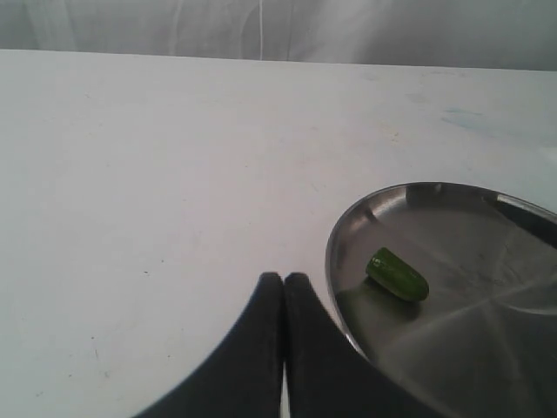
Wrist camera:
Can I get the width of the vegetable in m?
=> 0.024
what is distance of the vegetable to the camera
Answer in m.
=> 0.313
